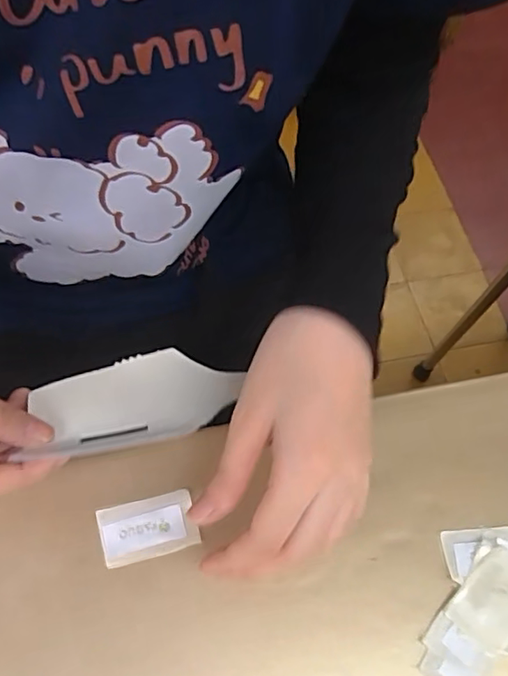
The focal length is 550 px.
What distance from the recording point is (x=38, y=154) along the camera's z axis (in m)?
0.270

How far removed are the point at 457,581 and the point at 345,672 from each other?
0.083 metres

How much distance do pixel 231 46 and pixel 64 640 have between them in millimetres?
291

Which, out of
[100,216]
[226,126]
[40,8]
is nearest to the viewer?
[40,8]

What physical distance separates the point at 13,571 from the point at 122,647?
2.89 inches

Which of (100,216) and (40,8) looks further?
(100,216)

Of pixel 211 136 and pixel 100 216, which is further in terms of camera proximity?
pixel 100 216

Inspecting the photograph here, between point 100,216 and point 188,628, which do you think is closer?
point 188,628

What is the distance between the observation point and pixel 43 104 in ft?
0.853

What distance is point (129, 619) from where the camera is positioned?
0.275 m

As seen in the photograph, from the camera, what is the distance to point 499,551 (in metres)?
0.300

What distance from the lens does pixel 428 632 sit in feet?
0.919

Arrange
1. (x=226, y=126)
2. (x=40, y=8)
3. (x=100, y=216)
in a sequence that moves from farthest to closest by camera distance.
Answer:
(x=100, y=216) > (x=226, y=126) > (x=40, y=8)

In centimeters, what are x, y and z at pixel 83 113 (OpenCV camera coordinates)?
(-7.4, -9.2, 25.8)

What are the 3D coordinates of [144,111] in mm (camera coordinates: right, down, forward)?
(-48, -94, 262)

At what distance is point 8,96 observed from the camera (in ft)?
0.864

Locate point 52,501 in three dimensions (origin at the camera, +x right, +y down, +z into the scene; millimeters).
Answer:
(-116, 98, 300)

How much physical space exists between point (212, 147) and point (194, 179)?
0.020 meters

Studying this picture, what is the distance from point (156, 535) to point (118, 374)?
9.6cm

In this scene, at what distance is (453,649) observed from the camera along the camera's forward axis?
0.273 metres

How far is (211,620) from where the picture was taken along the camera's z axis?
0.911ft

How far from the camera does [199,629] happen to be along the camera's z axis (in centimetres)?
27.5

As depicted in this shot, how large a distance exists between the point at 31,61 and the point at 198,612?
0.276 meters
